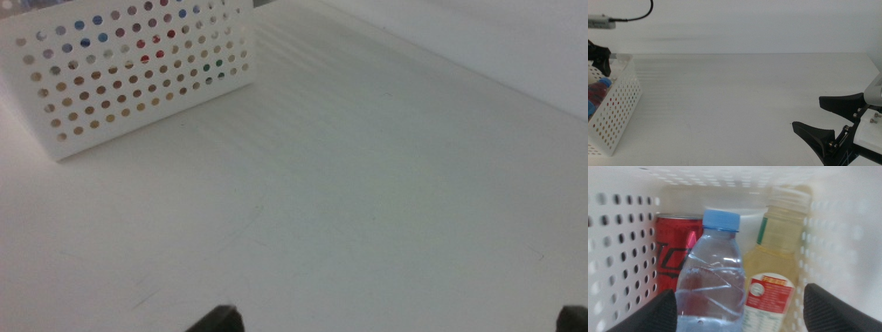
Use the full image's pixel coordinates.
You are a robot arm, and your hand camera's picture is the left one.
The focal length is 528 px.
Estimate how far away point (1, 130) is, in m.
0.569
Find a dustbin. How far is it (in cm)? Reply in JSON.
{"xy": [129, 69], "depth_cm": 52.1}
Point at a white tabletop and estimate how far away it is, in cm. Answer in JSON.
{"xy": [398, 223], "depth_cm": 48.1}
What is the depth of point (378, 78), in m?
0.669
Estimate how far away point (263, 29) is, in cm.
76.2
